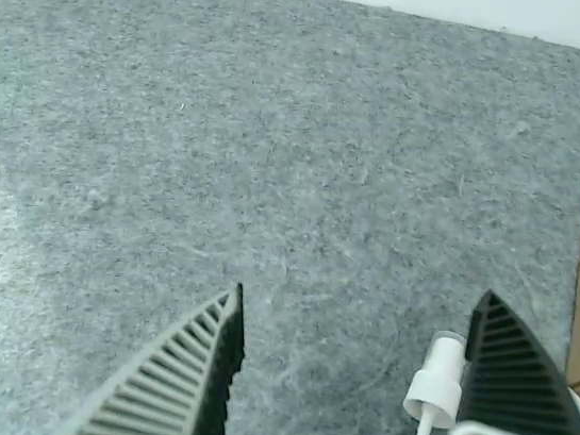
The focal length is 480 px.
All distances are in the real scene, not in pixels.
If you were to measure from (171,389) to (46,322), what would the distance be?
6.79 inches

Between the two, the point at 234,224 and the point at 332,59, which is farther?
the point at 332,59

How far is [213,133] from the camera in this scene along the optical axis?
0.310 metres

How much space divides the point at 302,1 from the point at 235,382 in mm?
313

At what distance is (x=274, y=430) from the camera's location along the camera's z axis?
0.213 meters

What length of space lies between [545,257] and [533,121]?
0.386 ft

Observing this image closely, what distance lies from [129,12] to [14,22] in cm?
8.1

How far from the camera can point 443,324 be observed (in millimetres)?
248

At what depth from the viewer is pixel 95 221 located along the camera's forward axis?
0.874 feet

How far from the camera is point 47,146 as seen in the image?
11.57 inches

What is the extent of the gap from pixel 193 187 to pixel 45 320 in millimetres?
104

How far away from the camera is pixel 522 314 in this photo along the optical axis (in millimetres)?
256

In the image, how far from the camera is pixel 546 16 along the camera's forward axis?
1.285 feet

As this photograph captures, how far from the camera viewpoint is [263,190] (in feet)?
0.943

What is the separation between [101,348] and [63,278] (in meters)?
0.044

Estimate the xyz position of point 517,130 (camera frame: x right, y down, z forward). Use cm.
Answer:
(16.1, -6.2, 33.9)

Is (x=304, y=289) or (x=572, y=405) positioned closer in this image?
(x=572, y=405)

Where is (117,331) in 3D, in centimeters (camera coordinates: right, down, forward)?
(-8.3, 5.5, 23.2)

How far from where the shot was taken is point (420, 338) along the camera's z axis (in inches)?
9.56

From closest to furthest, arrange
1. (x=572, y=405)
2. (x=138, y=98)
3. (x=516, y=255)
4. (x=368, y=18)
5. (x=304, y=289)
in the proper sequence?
(x=572, y=405)
(x=304, y=289)
(x=516, y=255)
(x=138, y=98)
(x=368, y=18)

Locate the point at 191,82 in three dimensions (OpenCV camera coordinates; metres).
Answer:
(-0.068, -0.093, 0.335)

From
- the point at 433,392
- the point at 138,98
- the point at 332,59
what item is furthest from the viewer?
the point at 332,59

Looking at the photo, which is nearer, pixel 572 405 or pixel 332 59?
pixel 572 405
